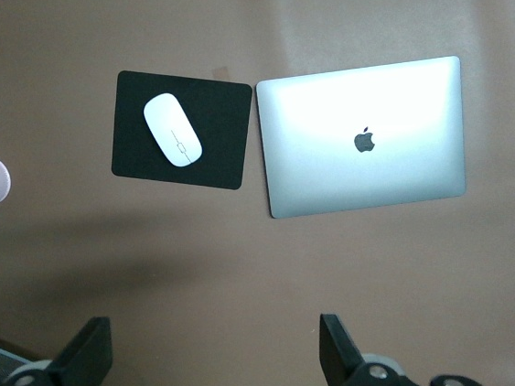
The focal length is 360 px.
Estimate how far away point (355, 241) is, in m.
0.56
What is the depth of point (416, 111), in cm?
53.1
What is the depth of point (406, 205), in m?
0.56
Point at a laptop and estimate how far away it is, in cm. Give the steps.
Location: (359, 137)
Edges: (263, 150), (462, 125)
Size in pixels = √((462 - 263)² + (150 - 125)²) = 201 px
Real size ≈ 30.3 cm
Distance from the camera = focal length × real size / size in pixels = 360 × 30.3 / 201 = 54.3 cm
